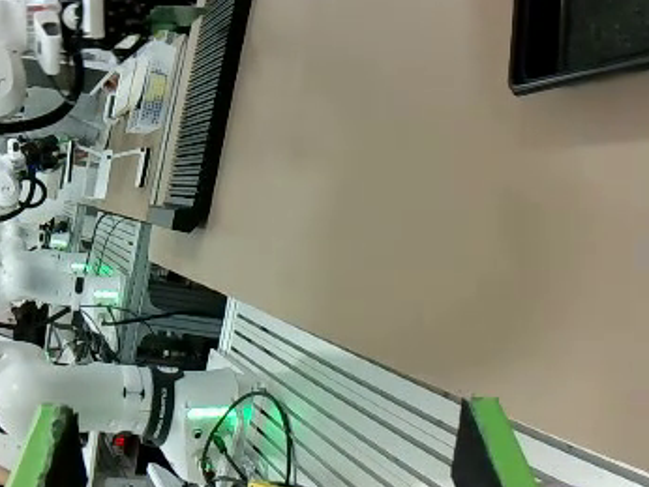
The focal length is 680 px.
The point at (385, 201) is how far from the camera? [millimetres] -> 536 mm.
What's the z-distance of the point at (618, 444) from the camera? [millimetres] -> 302 mm.
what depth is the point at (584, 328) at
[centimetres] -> 33.6 cm.
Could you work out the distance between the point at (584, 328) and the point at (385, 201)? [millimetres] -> 232 mm.
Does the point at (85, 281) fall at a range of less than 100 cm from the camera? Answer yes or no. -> No.
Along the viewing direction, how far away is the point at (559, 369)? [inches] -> 13.6 in.
